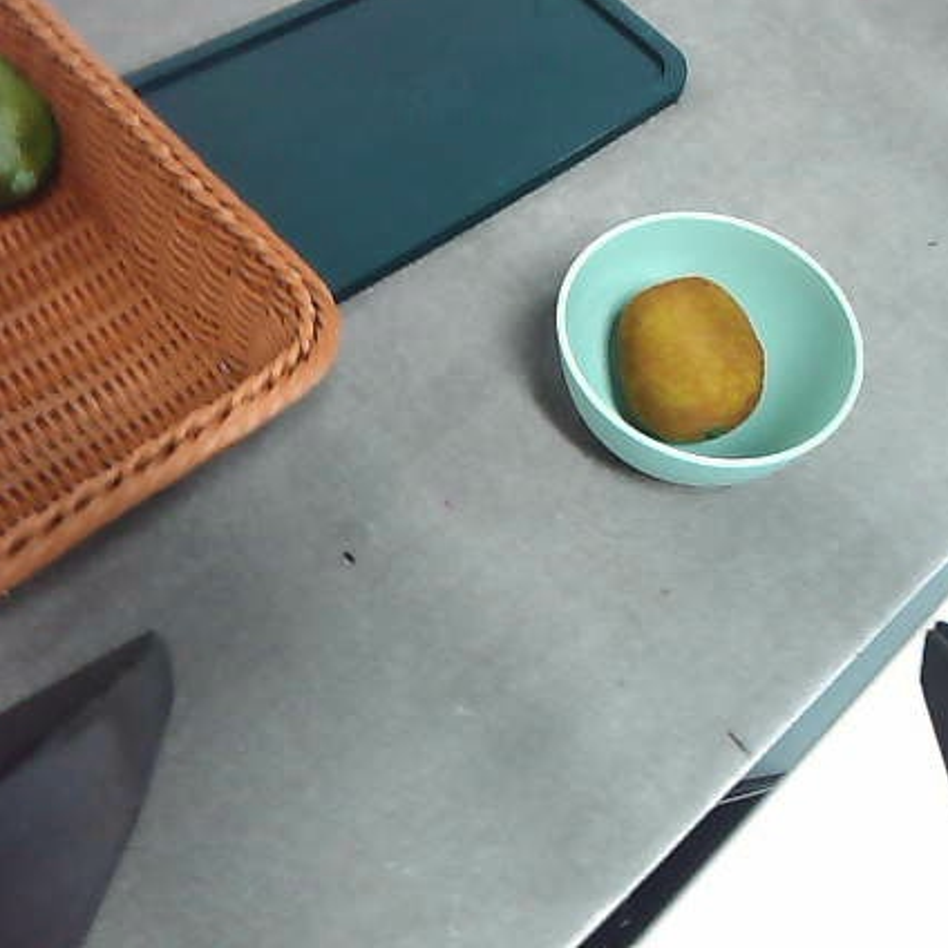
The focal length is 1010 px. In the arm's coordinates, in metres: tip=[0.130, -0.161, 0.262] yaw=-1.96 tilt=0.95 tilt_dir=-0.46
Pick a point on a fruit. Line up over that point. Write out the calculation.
Fruit: at (685, 343)
Where the gripper would land: (482, 931)
Error right in the picture ~ 0.071 m
Error up in the picture ~ 0.200 m
Picture right, in the arm's axes = (cos(yaw), sin(yaw)) = (cos(-1.96), sin(-1.96)) = (-0.379, -0.925)
Picture up, in the arm's axes = (-sin(yaw), cos(yaw)) = (0.925, -0.379)
Move = error right * picture right + error up * picture up = 0.071 * (-0.379, -0.925) + 0.200 * (0.925, -0.379) = (0.158, -0.141) m
Goal = tip + move = (0.130, -0.161) + (0.158, -0.141) = (0.288, -0.302) m
Length of the move = sqrt(0.158**2 + (-0.141)**2) = 0.212 m
Already lined up (within 0.02 m)? 0.212 >= 0.02, so no
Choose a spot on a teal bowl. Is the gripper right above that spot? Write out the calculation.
Teal bowl: at (799, 311)
Where the gripper would land: (482, 931)
Error right in the picture ~ 0.123 m
Error up in the picture ~ 0.227 m
Picture right, in the arm's axes = (cos(yaw), sin(yaw)) = (cos(-1.96), sin(-1.96)) = (-0.379, -0.925)
Picture up, in the arm's axes = (-sin(yaw), cos(yaw)) = (0.925, -0.379)
Move = error right * picture right + error up * picture up = 0.123 * (-0.379, -0.925) + 0.227 * (0.925, -0.379) = (0.163, -0.200) m
Goal = tip + move = (0.130, -0.161) + (0.163, -0.200) = (0.293, -0.361) m
Length of the move = sqrt(0.163**2 + (-0.200)**2) = 0.258 m
Lined up (within 0.02 m)? 0.258 >= 0.02, so no
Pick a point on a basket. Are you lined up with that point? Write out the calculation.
Basket: at (124, 323)
Where the gripper would land: (482, 931)
Error right in the picture ~ -0.152 m
Error up in the picture ~ 0.217 m
Picture right, in the arm's axes = (cos(yaw), sin(yaw)) = (cos(-1.96), sin(-1.96)) = (-0.379, -0.925)
Picture up, in the arm's axes = (-sin(yaw), cos(yaw)) = (0.925, -0.379)
Move = error right * picture right + error up * picture up = -0.152 * (-0.379, -0.925) + 0.217 * (0.925, -0.379) = (0.258, 0.058) m
Goal = tip + move = (0.130, -0.161) + (0.258, 0.058) = (0.388, -0.103) m
Length of the move = sqrt(0.258**2 + 0.058**2) = 0.264 m
Lined up (within 0.02 m)? 0.264 >= 0.02, so no
